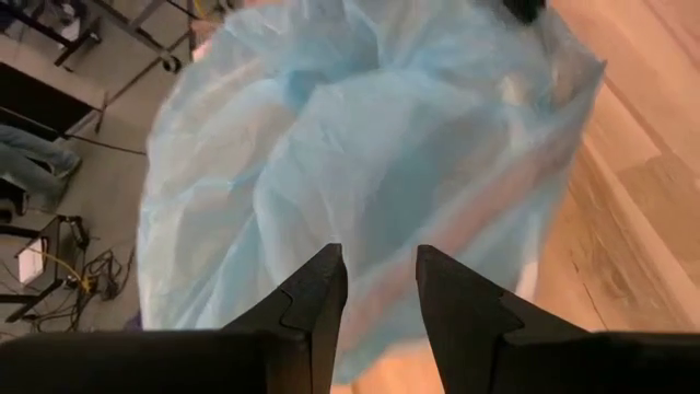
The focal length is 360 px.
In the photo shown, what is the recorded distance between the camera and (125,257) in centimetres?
228.8

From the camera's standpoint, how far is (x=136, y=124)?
2.747 meters

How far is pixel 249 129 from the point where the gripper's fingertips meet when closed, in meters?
0.123

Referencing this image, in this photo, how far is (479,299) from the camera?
71 mm

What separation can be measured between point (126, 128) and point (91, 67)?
1408 millimetres

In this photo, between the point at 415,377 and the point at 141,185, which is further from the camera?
the point at 141,185

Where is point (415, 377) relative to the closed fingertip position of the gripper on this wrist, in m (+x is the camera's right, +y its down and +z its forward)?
(0.060, 0.179, 0.288)

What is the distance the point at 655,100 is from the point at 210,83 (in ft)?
1.392

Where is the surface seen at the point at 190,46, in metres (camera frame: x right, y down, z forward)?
(-1.214, -1.156, 2.636)

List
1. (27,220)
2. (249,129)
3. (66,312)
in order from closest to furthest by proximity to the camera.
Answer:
(249,129) → (66,312) → (27,220)

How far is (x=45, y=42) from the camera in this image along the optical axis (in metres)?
3.170

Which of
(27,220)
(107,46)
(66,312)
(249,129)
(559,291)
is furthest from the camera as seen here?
(107,46)

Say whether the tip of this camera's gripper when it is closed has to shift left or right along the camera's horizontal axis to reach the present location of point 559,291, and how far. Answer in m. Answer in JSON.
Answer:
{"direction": "right", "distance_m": 0.197}

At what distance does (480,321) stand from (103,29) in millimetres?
4765

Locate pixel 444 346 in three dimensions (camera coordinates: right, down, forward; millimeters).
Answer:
(22, 35, 85)

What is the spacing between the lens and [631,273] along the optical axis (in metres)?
0.329

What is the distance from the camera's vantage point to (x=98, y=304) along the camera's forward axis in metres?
2.267

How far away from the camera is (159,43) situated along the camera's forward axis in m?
2.668

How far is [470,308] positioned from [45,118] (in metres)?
3.499

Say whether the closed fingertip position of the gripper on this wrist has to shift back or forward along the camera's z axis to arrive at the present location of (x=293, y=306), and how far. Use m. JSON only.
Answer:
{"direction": "back", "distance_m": 0.043}

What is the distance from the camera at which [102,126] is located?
10.047ft

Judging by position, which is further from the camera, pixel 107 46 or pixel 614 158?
pixel 107 46

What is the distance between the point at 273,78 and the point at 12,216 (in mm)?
3936

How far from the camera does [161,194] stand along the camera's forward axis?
0.205m

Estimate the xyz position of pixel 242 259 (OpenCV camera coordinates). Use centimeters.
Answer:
(-5.6, 3.0, 17.9)

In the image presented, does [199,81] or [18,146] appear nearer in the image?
[199,81]

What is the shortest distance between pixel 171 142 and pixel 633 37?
477 millimetres
